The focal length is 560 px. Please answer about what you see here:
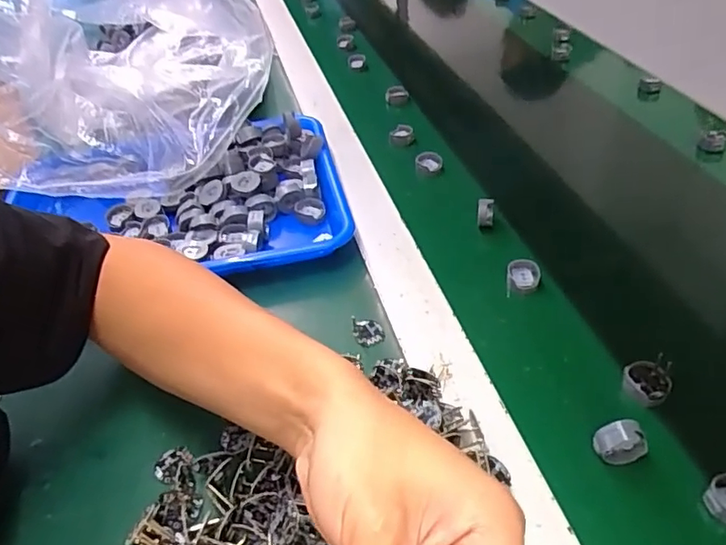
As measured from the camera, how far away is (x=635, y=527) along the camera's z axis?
322 millimetres

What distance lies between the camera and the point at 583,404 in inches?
15.01

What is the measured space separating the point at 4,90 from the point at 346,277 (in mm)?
371

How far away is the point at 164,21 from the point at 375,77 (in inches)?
11.76

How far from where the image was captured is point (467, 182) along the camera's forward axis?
1.925 feet

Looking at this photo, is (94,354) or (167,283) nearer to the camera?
(167,283)

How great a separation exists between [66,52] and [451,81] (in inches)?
40.43

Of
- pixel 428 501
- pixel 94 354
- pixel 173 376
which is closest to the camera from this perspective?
pixel 428 501

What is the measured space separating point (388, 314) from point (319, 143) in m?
0.23

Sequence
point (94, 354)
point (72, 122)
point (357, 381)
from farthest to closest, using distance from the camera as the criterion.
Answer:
point (72, 122)
point (94, 354)
point (357, 381)

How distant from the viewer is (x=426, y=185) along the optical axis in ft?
2.00

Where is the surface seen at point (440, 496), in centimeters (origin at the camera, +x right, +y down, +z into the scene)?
(2.8, 8.1, 20.3)

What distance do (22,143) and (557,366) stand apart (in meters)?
0.55

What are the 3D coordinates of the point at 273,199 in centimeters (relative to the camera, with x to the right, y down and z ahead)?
(-8.5, -6.9, 53.5)

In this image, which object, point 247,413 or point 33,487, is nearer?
point 247,413

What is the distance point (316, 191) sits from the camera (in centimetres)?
54.8

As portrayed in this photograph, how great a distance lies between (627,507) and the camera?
33.1 cm

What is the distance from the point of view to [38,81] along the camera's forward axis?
54.2cm

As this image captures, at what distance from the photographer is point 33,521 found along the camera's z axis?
1.120ft

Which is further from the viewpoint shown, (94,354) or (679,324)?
(679,324)

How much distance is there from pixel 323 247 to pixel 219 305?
0.17 meters

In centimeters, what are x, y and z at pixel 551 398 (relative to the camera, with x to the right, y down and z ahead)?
(13.0, 8.7, 39.0)

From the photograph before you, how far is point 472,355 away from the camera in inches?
16.14
